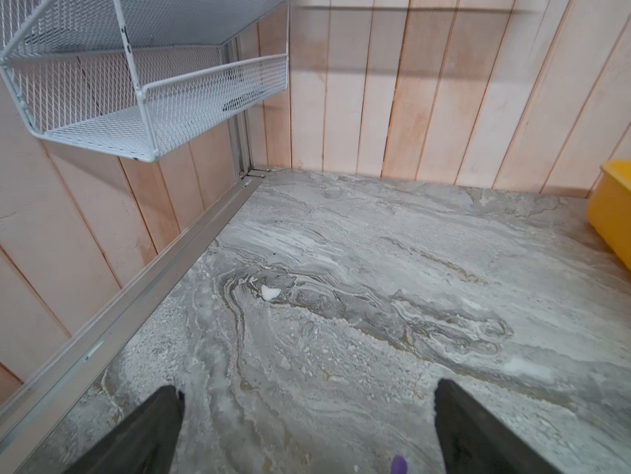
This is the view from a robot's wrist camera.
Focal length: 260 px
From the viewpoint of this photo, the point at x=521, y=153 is 45.7 cm away.
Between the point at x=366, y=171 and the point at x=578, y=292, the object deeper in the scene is the point at x=366, y=171.
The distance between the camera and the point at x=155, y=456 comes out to 7.7 cm.
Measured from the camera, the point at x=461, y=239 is 34.6 cm away.
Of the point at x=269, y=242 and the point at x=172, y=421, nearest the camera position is the point at x=172, y=421.
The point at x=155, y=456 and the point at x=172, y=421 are 1.0 cm apart.
